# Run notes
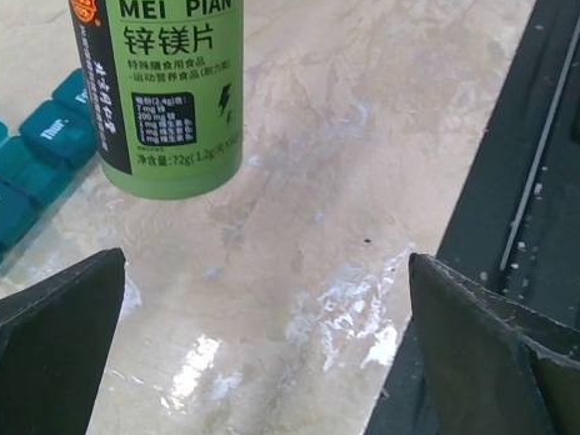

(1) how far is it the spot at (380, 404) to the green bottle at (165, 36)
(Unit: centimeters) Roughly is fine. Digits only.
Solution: 20
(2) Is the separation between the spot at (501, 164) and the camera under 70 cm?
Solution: Yes
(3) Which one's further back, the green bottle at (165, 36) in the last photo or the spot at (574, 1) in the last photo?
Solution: spot at (574, 1) in the last photo
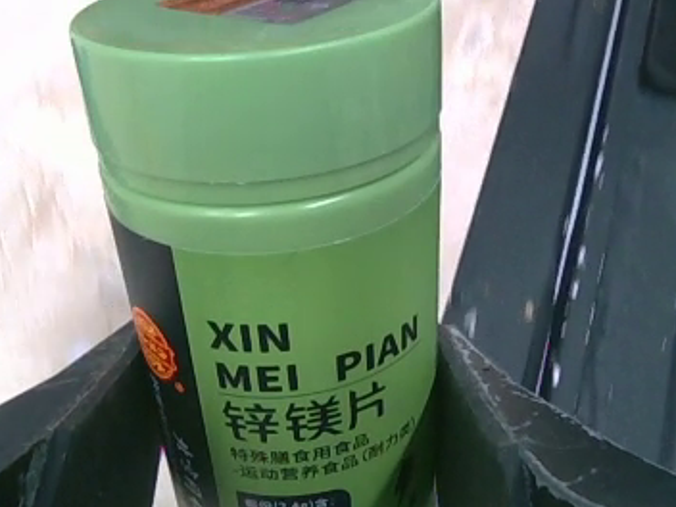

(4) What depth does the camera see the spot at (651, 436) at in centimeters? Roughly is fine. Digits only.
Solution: 25
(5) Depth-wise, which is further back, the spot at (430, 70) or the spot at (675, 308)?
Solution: spot at (675, 308)
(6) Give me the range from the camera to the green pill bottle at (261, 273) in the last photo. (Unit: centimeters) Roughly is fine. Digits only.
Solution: 9
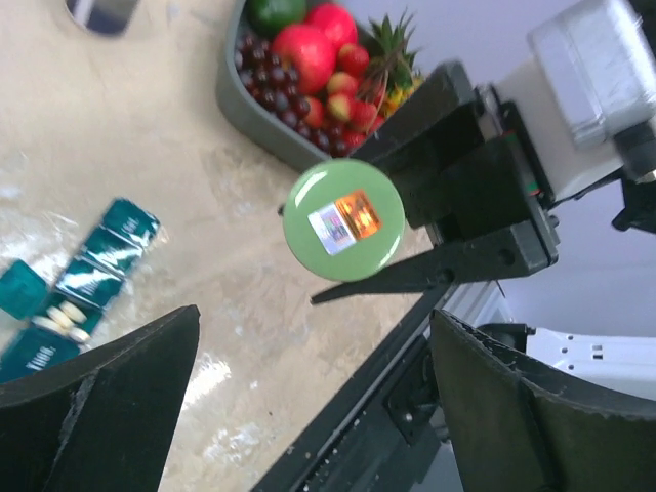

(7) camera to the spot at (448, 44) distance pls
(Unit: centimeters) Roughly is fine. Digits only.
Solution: 64
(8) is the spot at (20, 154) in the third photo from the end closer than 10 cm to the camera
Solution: No
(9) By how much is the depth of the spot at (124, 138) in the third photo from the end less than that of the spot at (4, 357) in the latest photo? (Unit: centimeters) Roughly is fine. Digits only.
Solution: 10
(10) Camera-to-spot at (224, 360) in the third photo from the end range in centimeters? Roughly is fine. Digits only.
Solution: 25
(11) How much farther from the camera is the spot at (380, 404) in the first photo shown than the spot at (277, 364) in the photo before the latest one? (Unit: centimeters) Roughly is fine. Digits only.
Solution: 15
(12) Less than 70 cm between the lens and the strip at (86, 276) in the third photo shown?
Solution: Yes
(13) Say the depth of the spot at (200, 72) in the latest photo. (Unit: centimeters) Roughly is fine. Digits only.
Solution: 43
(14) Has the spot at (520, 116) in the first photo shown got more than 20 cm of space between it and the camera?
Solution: Yes
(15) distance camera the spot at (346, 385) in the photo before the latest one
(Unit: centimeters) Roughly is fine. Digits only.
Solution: 11
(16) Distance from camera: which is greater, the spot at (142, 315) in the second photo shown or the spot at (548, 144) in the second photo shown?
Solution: spot at (548, 144) in the second photo shown
